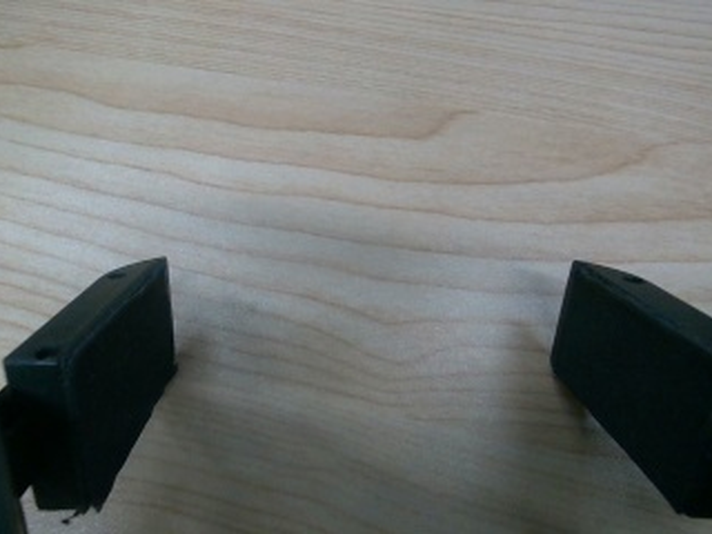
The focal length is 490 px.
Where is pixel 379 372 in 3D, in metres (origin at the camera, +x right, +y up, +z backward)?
(0.005, -0.022, -0.101)

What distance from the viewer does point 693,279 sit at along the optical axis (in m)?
0.12

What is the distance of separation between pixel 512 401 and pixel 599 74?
10.3 cm

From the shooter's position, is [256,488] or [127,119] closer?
[256,488]

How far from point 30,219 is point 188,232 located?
0.04 metres

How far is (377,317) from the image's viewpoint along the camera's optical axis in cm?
10.7

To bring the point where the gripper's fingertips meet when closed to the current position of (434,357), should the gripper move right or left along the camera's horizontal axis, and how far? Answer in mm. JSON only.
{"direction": "right", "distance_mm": 17}

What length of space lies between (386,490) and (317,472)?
0.52 inches

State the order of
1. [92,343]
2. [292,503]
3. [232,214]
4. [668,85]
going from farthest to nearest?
1. [668,85]
2. [232,214]
3. [292,503]
4. [92,343]

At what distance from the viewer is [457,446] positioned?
0.10 m

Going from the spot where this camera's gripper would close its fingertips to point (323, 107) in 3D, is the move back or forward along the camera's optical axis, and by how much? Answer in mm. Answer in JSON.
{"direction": "forward", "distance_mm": 22}

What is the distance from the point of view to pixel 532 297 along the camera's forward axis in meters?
0.11

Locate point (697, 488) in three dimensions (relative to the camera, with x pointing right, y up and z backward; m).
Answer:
(0.043, -0.028, -0.065)

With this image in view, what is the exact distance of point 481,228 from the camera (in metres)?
0.12

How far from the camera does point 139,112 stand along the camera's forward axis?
5.11 inches

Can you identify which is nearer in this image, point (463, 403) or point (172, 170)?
point (463, 403)

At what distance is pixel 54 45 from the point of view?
141 millimetres

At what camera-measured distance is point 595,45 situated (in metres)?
0.15

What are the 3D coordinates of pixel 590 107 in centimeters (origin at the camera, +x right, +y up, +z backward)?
(6.5, 4.4, -14.0)

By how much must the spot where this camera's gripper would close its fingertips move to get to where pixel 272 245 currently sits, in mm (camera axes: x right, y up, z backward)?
(-19, 11, 0)

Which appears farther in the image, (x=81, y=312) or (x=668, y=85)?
(x=668, y=85)

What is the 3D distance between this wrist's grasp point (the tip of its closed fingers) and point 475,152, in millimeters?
51

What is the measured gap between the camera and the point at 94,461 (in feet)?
0.20

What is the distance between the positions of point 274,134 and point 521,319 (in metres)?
0.08

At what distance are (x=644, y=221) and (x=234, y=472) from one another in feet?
0.36

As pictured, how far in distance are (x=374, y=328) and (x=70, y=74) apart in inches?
4.60

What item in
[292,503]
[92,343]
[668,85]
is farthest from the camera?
[668,85]
